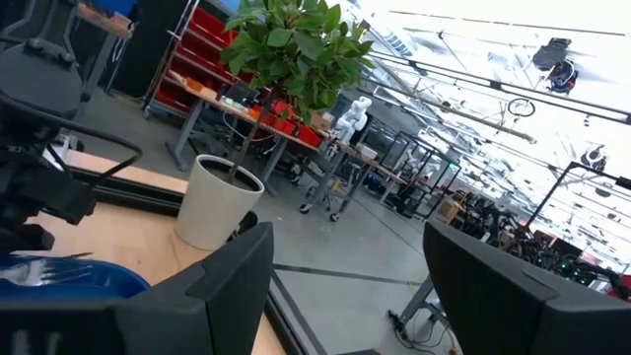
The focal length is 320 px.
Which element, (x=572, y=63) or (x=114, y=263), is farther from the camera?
(x=572, y=63)

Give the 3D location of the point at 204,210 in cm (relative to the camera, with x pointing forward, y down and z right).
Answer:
(53.4, 5.4, -18.9)

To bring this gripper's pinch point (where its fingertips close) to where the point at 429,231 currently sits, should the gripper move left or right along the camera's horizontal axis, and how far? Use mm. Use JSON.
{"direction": "right", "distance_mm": 25}

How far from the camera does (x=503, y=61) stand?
14.914 ft

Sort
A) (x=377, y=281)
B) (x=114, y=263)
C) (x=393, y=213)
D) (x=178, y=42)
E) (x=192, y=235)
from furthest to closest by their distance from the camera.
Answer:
(x=393, y=213) > (x=178, y=42) > (x=377, y=281) > (x=192, y=235) > (x=114, y=263)

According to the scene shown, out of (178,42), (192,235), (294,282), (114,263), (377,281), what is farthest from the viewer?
(178,42)

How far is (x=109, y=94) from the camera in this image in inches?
152.41

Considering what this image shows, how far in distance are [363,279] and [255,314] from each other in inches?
123.72

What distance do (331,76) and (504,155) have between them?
5183 millimetres

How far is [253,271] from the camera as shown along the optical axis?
0.270 ft

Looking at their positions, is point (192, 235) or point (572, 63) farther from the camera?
point (572, 63)

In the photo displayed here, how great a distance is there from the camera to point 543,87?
4.273 meters

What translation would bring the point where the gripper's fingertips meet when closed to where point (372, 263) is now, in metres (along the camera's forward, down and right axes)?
(3.429, 0.927, 0.601)

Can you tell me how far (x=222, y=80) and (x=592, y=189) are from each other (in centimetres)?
475.9

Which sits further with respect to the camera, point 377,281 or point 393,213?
point 393,213

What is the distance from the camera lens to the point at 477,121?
196.41 inches

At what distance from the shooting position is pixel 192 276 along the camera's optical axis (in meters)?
0.066

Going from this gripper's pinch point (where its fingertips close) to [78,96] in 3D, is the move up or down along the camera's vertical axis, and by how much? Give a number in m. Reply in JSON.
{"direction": "up", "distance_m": 0.096}

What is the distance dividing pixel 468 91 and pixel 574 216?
2301 millimetres

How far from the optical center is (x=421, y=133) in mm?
5555

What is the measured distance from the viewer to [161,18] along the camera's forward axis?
12.376 ft

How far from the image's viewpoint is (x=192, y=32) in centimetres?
373.6

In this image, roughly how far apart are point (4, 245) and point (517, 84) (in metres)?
5.450

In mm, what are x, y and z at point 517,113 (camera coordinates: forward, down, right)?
(4605, -941, 2911)

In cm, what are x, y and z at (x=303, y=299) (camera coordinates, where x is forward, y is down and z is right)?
(225.8, 85.6, -9.9)

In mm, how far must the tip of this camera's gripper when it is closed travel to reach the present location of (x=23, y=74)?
318

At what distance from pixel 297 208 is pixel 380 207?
2.310m
